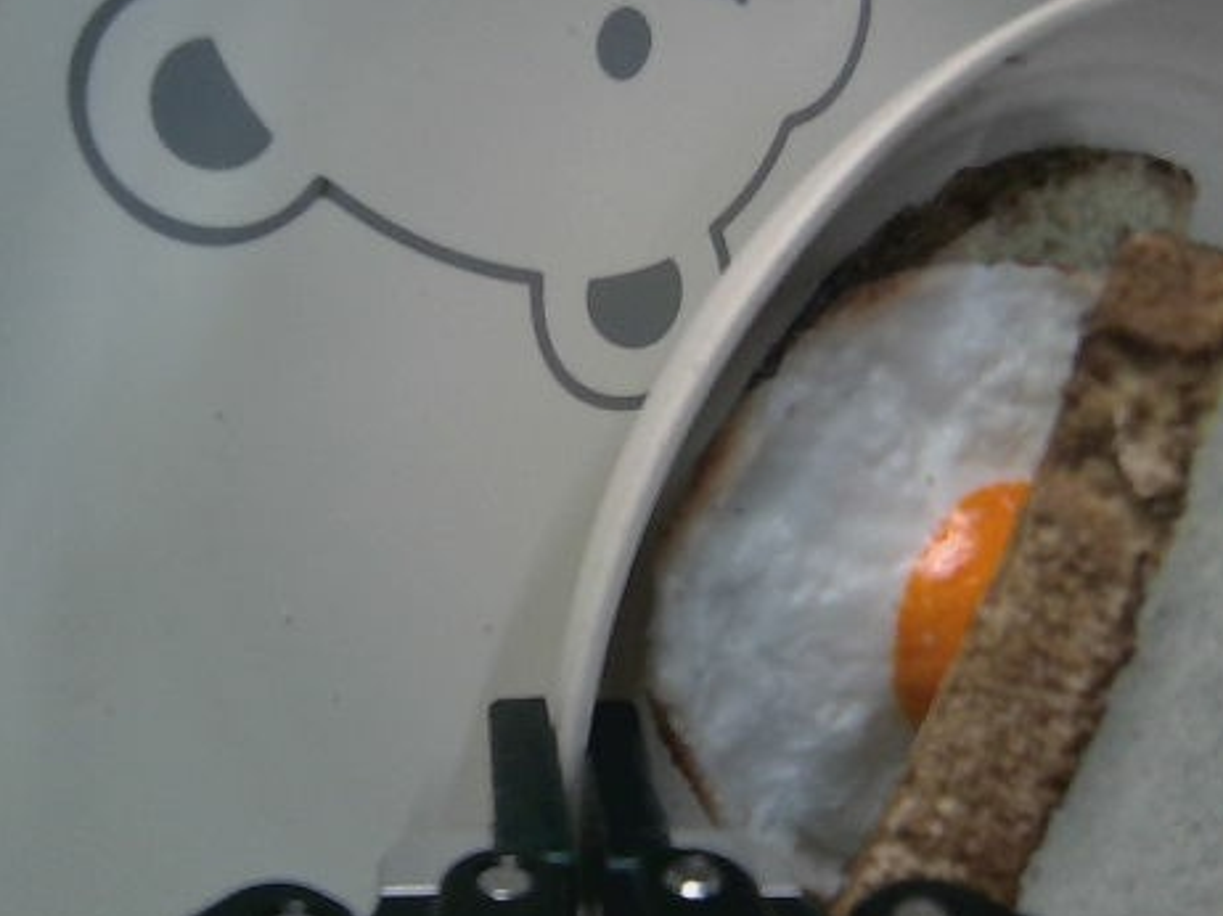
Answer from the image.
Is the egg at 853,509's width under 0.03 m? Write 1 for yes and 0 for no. 0
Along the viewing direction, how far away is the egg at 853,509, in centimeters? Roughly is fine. 17
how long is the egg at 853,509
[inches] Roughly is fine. 3
